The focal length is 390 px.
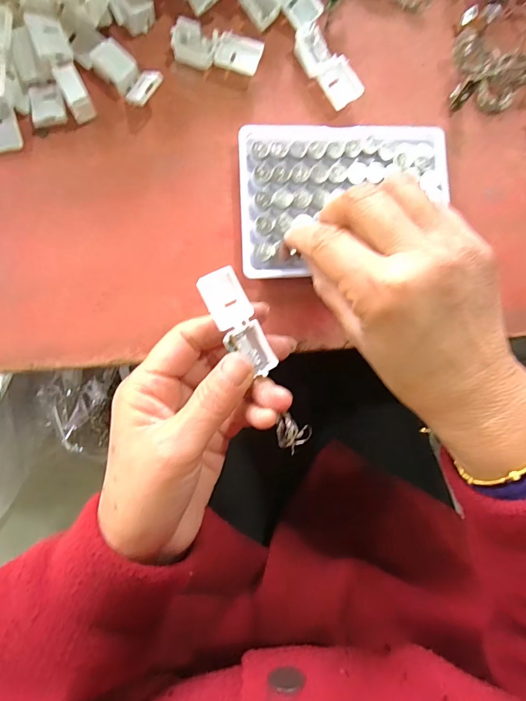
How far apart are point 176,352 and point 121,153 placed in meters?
0.140

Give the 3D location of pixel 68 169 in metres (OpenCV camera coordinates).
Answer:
(-0.121, -0.113, 0.242)

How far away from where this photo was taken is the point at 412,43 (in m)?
0.268

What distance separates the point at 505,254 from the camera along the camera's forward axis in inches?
10.03

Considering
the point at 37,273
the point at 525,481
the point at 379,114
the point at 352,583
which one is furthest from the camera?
the point at 352,583

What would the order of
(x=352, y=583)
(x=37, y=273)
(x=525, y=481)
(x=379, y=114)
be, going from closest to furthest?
(x=525, y=481), (x=37, y=273), (x=379, y=114), (x=352, y=583)

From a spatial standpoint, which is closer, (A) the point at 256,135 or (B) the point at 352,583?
(A) the point at 256,135

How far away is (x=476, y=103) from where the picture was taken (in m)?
0.265

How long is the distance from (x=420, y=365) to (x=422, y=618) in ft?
0.773

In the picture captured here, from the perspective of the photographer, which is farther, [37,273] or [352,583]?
[352,583]

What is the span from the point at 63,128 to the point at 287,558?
0.333 metres

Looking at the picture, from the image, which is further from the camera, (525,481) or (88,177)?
(88,177)

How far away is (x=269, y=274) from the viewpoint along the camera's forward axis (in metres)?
0.232

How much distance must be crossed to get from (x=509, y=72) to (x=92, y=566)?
1.261 feet

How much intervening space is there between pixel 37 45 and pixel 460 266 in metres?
0.259

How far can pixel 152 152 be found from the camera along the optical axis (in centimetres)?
24.7

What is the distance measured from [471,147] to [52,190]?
27.2cm

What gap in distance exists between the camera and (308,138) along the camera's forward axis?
239 mm

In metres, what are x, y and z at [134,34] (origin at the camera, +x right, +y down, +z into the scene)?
(-0.082, -0.200, 0.248)

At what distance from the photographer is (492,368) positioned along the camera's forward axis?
0.177 metres

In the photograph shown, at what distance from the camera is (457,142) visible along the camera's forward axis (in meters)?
0.262

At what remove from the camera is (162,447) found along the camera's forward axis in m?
0.178

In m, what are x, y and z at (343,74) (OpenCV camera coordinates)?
(0.051, -0.176, 0.251)
